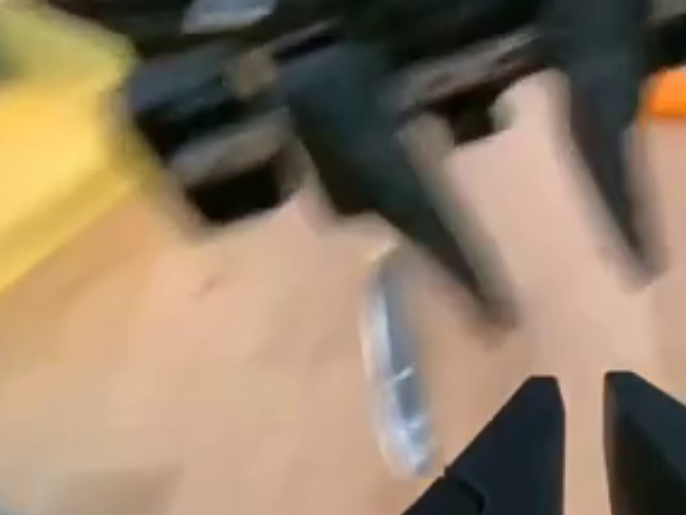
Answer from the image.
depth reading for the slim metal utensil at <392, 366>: 32 cm.
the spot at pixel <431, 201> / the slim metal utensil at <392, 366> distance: 15 cm.
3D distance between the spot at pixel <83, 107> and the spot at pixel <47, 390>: 15 cm.
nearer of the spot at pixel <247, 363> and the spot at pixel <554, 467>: The spot at pixel <554, 467>.
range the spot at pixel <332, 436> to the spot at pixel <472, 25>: 17 cm.
